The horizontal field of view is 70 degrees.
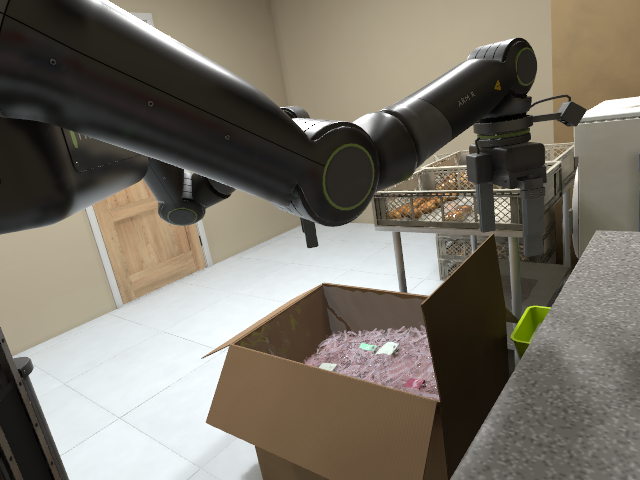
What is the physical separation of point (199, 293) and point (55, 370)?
1065mm

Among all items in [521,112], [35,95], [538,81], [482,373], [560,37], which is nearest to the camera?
[35,95]

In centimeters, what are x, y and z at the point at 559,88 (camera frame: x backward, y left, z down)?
(-229.6, -121.1, -76.6)

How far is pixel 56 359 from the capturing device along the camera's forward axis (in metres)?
2.71

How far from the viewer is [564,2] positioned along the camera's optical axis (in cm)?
217.0

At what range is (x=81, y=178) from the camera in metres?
0.38

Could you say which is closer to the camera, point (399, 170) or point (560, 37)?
point (399, 170)

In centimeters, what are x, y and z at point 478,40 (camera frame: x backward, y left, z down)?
(-333.3, -116.3, -146.4)

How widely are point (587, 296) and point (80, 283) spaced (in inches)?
128.30

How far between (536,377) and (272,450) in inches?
34.51

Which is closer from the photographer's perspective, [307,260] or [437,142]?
[437,142]

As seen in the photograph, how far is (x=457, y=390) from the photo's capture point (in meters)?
1.06

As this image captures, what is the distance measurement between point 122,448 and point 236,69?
3294 millimetres

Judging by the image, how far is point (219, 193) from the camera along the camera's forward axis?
2.988 feet

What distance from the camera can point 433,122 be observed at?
1.512 feet

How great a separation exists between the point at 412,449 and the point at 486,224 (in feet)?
1.84

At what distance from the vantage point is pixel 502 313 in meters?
1.32

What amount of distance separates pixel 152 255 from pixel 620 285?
3.43m

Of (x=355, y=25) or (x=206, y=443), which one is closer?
(x=206, y=443)

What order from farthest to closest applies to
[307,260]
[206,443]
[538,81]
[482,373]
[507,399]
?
[307,260] → [538,81] → [206,443] → [482,373] → [507,399]

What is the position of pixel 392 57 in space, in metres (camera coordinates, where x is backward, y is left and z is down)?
(-3.786, -0.604, -1.521)

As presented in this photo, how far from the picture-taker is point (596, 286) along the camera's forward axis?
0.63 metres

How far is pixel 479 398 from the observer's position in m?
1.19
